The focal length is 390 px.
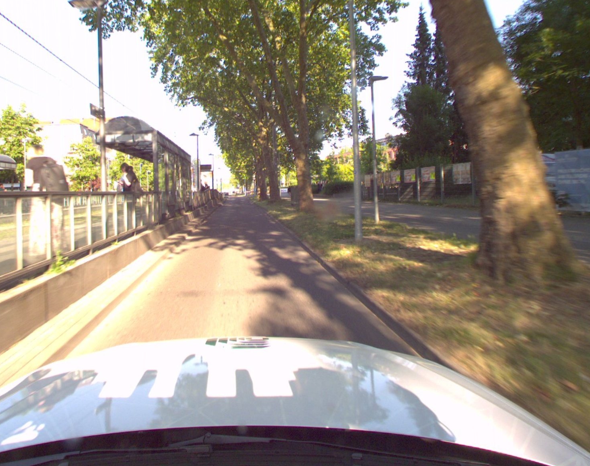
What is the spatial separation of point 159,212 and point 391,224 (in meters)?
6.61

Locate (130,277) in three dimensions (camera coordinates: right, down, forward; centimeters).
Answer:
(-262, 71, 588)

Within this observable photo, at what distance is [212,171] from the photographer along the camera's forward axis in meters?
34.6

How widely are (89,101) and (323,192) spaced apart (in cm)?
3943

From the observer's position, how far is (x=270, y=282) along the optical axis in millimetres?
6389

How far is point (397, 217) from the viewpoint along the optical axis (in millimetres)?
14177

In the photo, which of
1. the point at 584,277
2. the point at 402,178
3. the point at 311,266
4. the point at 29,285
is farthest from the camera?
the point at 402,178

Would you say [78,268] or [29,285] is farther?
[78,268]

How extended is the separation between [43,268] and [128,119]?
7519 mm

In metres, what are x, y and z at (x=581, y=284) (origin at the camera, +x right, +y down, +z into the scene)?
(2.71, 0.46, 4.35)

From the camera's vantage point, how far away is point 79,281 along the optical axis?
15.9ft

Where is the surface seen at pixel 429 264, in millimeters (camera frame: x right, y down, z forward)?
(1884, 420, 6156)

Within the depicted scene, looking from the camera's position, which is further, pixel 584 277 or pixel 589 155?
pixel 589 155

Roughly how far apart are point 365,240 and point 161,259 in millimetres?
4566

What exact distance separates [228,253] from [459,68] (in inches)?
233

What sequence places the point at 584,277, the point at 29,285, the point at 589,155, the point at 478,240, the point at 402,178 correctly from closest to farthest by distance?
the point at 29,285
the point at 584,277
the point at 478,240
the point at 589,155
the point at 402,178

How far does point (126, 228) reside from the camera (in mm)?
7345

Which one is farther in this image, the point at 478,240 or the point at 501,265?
the point at 478,240

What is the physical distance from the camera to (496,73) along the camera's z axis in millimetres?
4921

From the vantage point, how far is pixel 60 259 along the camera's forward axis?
176 inches

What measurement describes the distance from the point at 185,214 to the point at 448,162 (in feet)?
97.1

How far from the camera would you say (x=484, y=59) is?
4.94 meters

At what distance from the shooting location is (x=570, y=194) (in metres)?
12.8
